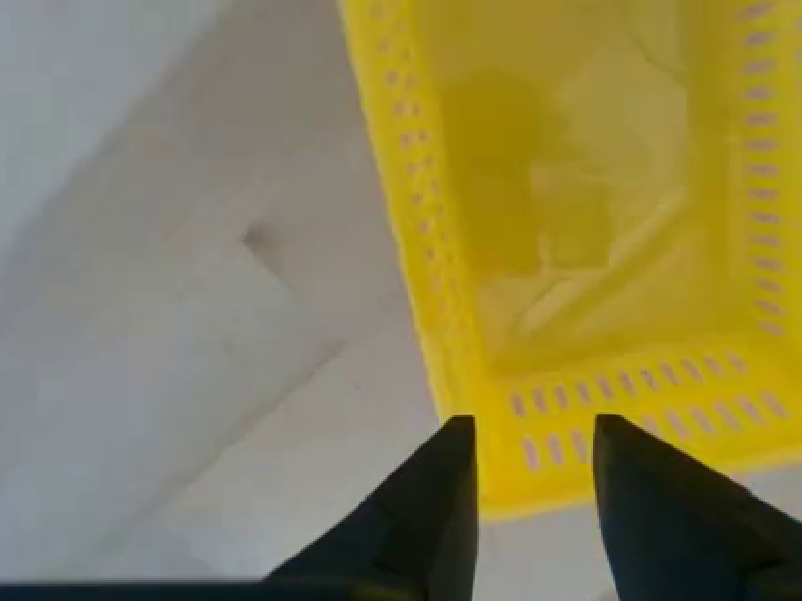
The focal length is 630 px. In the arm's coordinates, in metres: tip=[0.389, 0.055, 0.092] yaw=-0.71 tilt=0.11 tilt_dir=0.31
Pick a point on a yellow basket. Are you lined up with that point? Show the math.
Yellow basket: at (634, 145)
Going straight down, the gripper lands at: (480, 319)
Gap right in the image: about 0.047 m
Gap up in the image: about 0.055 m
Image right, in the arm's axes = (cos(yaw), sin(yaw)) = (cos(-0.71), sin(-0.71)) = (0.758, -0.652)
Image up, in the arm's axes = (-sin(yaw), cos(yaw)) = (0.652, 0.758)
Move = gap right * image right + gap up * image up = 0.047 * (0.758, -0.652) + 0.055 * (0.652, 0.758) = (0.071, 0.011) m
Goal = tip + move = (0.389, 0.055) + (0.071, 0.011) = (0.460, 0.066) m
Distance to move = sqrt(0.071^2 + 0.011^2) = 0.072 m
Lined up (within 0.02 m)? 0.072 >= 0.02, so no
